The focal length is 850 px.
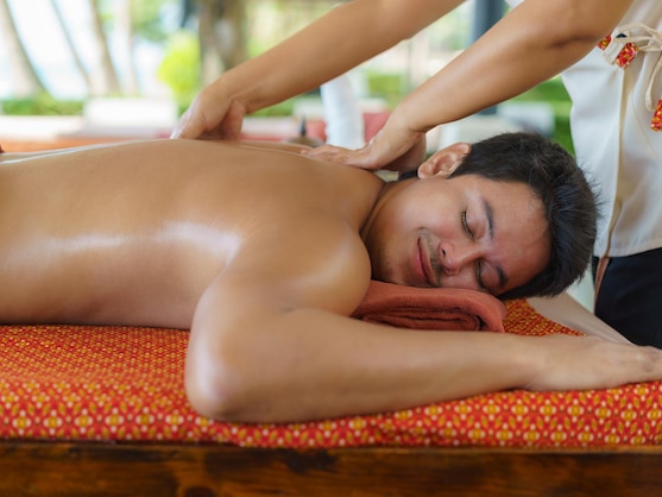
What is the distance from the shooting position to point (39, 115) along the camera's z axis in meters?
10.2

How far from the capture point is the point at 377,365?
3.96ft

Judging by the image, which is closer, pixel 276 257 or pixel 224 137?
pixel 276 257

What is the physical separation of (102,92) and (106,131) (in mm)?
6987

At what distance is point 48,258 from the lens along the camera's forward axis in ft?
5.21

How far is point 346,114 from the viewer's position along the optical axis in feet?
12.0

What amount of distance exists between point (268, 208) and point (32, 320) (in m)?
0.55

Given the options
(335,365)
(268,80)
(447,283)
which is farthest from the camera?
(268,80)

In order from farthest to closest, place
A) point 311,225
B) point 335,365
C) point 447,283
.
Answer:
point 447,283, point 311,225, point 335,365

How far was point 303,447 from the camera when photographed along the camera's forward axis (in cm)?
120

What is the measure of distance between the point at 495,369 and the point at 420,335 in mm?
128

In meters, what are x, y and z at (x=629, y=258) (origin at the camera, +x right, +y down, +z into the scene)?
(0.73, 0.02, 2.09)

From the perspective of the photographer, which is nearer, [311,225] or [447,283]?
[311,225]

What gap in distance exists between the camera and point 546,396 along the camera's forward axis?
4.27 feet

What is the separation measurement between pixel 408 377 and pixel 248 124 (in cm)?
633

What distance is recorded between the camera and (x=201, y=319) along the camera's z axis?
48.5 inches

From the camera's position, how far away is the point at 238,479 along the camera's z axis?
3.91 feet

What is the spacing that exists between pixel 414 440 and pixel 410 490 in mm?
73

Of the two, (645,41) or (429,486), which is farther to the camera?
(645,41)

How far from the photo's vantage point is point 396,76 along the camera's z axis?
492 inches

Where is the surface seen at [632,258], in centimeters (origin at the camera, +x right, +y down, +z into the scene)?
(74, 2, 208)

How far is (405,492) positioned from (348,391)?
17 cm

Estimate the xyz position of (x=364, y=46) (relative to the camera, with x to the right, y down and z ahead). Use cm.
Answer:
(8, -50, 211)
